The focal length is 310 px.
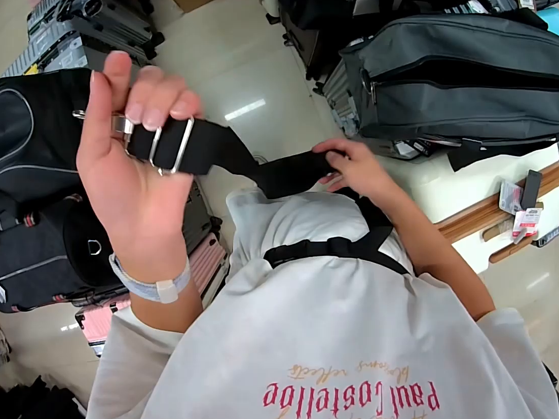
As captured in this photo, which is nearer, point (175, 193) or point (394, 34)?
point (175, 193)

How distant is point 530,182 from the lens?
1.790ft

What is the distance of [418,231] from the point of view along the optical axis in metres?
0.398

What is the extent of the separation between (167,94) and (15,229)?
2.123 feet

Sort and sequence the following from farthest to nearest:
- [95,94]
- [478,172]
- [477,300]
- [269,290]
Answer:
[478,172], [477,300], [269,290], [95,94]

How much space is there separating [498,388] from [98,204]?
1.080 feet

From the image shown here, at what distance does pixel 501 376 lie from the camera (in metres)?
0.182

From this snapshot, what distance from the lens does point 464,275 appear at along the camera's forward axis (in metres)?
0.353

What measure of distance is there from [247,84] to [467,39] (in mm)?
1037

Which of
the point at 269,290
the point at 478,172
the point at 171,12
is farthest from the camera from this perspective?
the point at 171,12

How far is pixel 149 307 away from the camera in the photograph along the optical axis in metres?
0.283

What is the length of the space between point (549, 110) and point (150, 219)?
0.591 metres

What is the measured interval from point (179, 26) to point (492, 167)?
1.294m

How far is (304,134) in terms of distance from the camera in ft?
4.266

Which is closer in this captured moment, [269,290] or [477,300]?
[269,290]

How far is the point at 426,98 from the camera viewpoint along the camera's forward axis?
0.382 meters

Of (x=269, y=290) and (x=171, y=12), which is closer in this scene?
(x=269, y=290)

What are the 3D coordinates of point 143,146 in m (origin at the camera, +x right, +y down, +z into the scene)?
(-0.089, -0.041, 0.189)

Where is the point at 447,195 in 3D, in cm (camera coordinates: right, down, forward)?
(35.0, -2.9, 58.4)

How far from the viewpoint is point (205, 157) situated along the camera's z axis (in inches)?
8.57

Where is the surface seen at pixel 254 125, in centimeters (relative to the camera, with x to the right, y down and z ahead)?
(-10.4, -35.9, 130.0)

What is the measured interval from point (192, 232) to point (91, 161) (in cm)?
100.3

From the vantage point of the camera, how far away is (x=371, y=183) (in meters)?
0.412
